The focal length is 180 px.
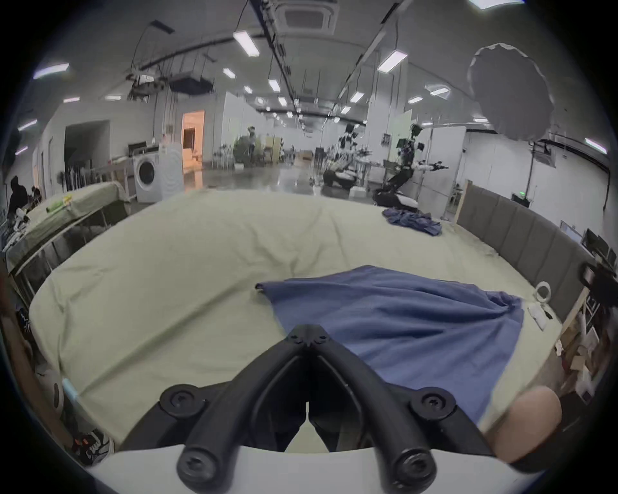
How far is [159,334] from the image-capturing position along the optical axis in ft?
0.621

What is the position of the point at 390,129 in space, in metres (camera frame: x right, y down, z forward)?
(2.763, -4.019, 4.935)

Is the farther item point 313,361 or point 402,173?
point 402,173

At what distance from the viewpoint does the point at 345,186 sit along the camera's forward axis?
13.118 ft

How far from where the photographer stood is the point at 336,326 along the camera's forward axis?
0.240 metres

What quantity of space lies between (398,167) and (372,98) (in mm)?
4404

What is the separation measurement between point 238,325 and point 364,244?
436 millimetres

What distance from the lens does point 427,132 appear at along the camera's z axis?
2.704 m

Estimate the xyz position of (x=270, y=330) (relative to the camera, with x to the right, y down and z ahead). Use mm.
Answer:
(-57, 121, 246)

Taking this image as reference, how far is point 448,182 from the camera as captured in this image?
7.488ft

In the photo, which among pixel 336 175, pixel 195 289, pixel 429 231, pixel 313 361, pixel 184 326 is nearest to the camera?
pixel 313 361

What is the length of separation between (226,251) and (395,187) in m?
2.820

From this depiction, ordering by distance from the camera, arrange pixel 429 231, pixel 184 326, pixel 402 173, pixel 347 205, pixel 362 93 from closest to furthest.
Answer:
1. pixel 184 326
2. pixel 429 231
3. pixel 347 205
4. pixel 402 173
5. pixel 362 93

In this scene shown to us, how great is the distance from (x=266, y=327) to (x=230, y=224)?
1.343 ft

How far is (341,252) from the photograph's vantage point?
484 mm

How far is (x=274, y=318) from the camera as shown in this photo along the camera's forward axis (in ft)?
0.873

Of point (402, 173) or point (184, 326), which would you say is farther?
point (402, 173)

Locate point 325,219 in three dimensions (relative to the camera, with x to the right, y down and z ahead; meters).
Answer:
(0.064, -0.109, 0.702)

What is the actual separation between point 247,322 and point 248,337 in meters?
0.028

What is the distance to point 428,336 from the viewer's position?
0.233 metres

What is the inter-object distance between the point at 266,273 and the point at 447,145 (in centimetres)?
353.8

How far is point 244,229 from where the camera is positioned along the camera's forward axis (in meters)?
0.531

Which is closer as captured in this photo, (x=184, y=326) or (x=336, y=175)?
(x=184, y=326)
